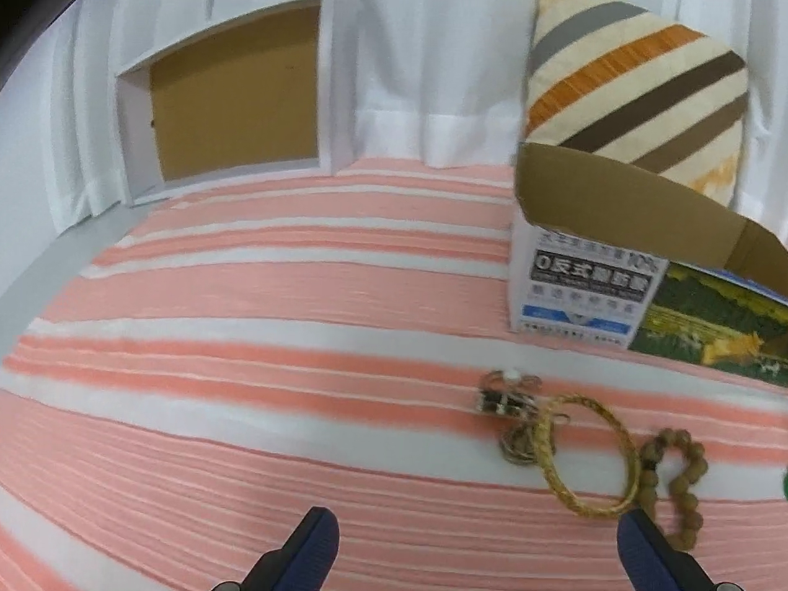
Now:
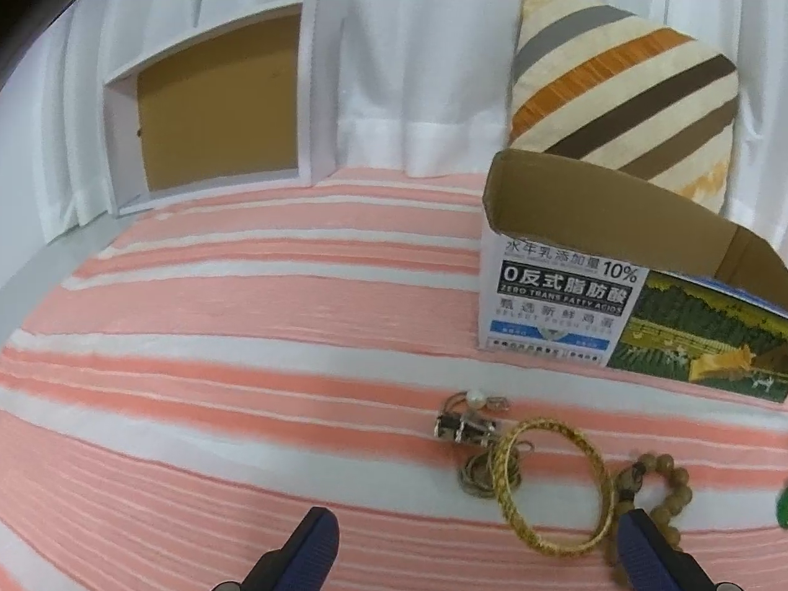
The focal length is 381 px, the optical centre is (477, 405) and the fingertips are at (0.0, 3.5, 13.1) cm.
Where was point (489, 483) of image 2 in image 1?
[530, 452]
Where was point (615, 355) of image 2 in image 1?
[636, 339]
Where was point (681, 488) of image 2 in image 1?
[698, 460]
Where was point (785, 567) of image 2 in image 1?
out of view
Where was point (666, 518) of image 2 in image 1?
[685, 486]
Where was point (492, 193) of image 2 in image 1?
[522, 186]
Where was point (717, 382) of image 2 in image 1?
[728, 366]
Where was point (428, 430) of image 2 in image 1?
[469, 405]
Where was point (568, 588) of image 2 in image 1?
[602, 546]
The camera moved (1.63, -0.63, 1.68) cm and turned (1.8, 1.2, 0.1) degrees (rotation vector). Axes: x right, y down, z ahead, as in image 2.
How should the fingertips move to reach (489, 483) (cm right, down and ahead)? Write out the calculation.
Match in image 1: (530, 452)
Lens distortion: small
Corrected for the turn = (530, 452) rotated by (-1.8, -1.2, -0.1) degrees = (522, 464)
Disparity in x = 522 − 489 = 33 px
Pixels from centre = 522 − 477 = 45 px
Depth = (focal length × move right − pixels from centre × move ahead) / disparity = (381 × 1.63 − 45 × 1.68) / 33 = (621.03 − 75.6) / 33 = 545.43 / 33 = 16.5 cm
Right of the camera = (x − centre x) × depth / focal length = (489 − 477) × 16.5 / 381 = 0.5 cm
Down from the camera = (y − centre y) × depth / focal length = (483 − 405) × 16.5 / 381 = 3.4 cm
From the fingertips = (right, down, depth) − fingertips = (0.5, 3.4, 16.5) − (0.0, 3.5, 13.1) = (0.5, -0.1, 3.4) cm
Would the fingertips close on that exact spot? no
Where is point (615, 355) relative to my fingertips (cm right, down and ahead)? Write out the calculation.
Match in image 1: (636, 339)
Lens distortion: too large to triangulate
Depth ≈ 23.2 cm
Right of the camera ≈ 8.9 cm
Down from the camera ≈ -3.2 cm
From the fingertips = (right, down, depth) − fingertips = (8.9, -3.2, 23.2) − (0.0, 3.5, 13.1) = (8.9, -6.7, 10.1) cm
Would the fingertips close on that exact spot? no
